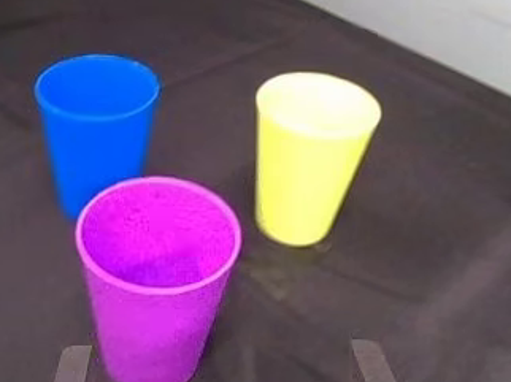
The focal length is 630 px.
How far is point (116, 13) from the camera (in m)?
0.59
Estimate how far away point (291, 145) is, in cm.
31.1
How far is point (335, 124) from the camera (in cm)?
33.9
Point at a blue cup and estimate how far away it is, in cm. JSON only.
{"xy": [96, 99], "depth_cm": 36.2}
